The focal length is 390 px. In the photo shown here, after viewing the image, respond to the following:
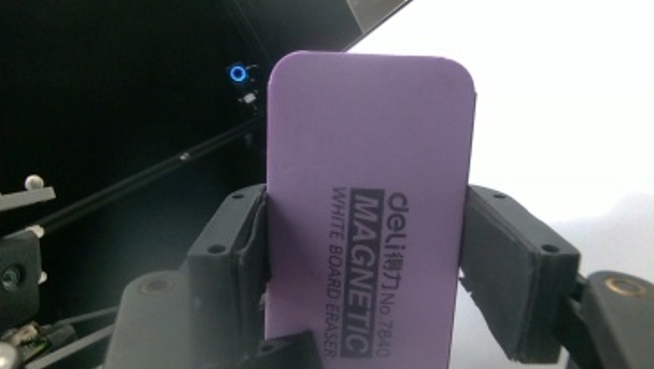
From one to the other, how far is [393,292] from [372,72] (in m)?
0.050

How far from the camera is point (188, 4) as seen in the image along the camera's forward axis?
0.985 meters

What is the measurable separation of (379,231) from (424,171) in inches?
0.67

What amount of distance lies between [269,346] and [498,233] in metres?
0.059

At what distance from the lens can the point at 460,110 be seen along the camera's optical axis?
3.43 inches

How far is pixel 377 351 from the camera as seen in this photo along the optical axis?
0.088 meters

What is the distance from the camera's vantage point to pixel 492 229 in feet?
0.259

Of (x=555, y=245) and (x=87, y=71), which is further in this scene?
(x=87, y=71)

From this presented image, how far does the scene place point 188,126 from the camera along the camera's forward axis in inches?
38.94

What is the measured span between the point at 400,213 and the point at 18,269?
0.146 metres

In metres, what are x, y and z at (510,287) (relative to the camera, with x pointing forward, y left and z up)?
(0.074, -0.035, -0.020)

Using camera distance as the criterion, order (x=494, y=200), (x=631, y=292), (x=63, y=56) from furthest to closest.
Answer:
(x=63, y=56)
(x=494, y=200)
(x=631, y=292)

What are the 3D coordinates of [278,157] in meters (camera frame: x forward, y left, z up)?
(0.089, 0.011, 0.006)

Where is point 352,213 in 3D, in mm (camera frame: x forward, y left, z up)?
(89, -6, -7)

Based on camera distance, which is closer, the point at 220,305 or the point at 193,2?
the point at 220,305

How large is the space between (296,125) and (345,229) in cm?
2.6

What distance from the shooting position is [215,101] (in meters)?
1.026

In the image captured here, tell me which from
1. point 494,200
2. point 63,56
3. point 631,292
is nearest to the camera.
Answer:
point 631,292

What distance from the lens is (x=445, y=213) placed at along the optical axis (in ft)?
0.292

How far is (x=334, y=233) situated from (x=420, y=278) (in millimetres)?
22

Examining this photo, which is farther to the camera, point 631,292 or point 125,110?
point 125,110

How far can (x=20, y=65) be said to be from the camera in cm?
81.9

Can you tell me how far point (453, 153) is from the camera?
0.289 feet
